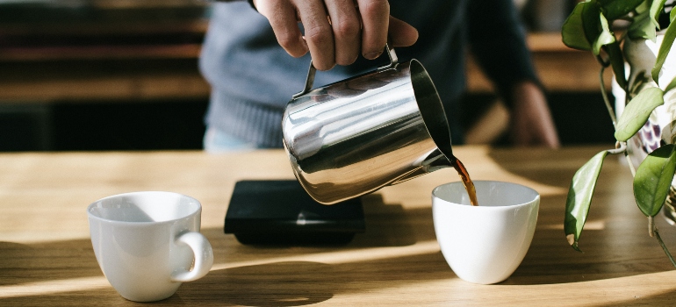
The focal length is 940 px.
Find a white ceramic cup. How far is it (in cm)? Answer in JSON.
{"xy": [149, 243], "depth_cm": 70.1}
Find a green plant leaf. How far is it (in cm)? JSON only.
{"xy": [581, 197], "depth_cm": 74.9}
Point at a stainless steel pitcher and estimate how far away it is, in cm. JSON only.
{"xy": [366, 131], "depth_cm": 75.2}
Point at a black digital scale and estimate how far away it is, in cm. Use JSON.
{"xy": [289, 215], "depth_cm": 83.6}
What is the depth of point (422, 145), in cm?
74.2
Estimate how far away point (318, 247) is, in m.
0.833
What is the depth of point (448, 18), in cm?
122.8
